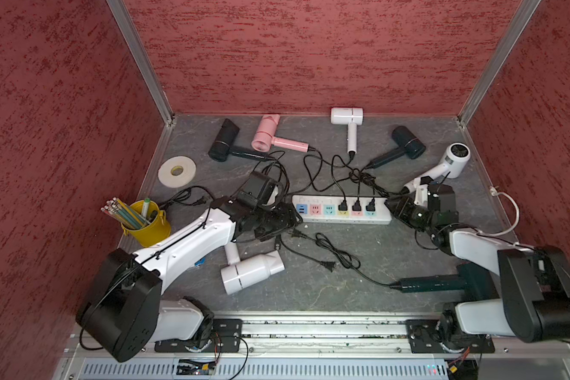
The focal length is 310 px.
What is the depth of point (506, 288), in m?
0.480
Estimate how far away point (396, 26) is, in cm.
96.6
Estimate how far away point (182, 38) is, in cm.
100.5
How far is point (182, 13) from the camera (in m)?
0.938
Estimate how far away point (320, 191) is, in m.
1.023
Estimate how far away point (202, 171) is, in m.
1.067
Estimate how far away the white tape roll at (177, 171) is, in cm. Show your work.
Actual size ≈ 12.2 cm
Edge pixels: (159, 171), (195, 171)
Apparent size = 195 − 159 = 36 px
Depth = focal length × actual size / apparent size = 310 × 12.2 / 36 = 105.1 cm
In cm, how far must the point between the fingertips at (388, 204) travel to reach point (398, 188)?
10.8
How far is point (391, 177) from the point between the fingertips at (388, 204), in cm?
14.0
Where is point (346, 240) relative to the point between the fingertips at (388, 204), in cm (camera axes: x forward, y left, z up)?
-2.3, 13.0, -10.2
